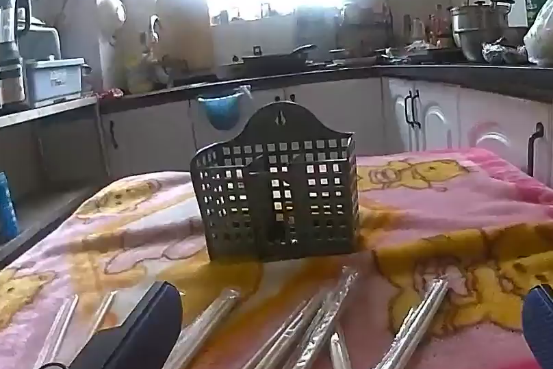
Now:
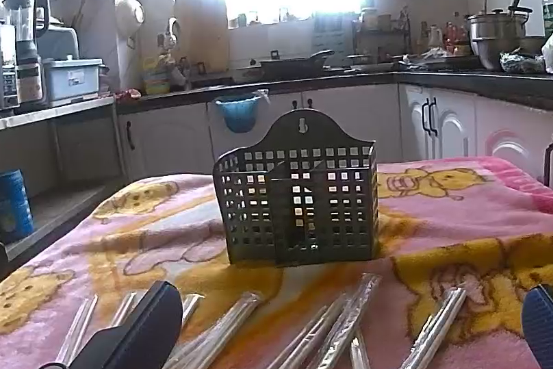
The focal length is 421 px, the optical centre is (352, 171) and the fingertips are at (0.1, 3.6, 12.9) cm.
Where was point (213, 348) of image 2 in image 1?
[192, 345]
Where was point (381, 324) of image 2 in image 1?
[362, 318]
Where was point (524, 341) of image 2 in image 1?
[509, 334]
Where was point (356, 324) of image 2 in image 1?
[336, 319]
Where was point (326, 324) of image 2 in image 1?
[305, 319]
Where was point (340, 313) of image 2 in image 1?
[319, 308]
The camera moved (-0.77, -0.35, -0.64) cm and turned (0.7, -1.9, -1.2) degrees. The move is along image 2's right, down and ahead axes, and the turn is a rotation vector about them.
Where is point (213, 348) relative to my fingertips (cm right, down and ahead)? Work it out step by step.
Same point in image 1: (192, 345)
Lens distortion: too large to triangulate
Estimated depth ≈ 30.7 cm
Right of the camera ≈ -11.3 cm
Down from the camera ≈ 14.4 cm
Offset = (right, down, depth) − fingertips = (-11.3, 14.4, 30.7) − (0.1, 3.6, 12.9) = (-11.4, 10.8, 17.8) cm
Between the fingers? no
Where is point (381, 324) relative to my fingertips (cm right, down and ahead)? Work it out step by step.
Same point in image 1: (362, 318)
Lens distortion: small
Without the rotation = (362, 318) rotated by (-0.7, 1.9, 1.2) degrees = (373, 324)
Disparity in x = 373 − 381 = -8 px, too small to triangulate
Estimated depth ≈ 33.4 cm
Right of the camera ≈ 2.4 cm
Down from the camera ≈ 12.8 cm
Offset = (right, down, depth) − fingertips = (2.4, 12.8, 33.4) − (0.1, 3.6, 12.9) = (2.3, 9.2, 20.5) cm
Between the fingers? no
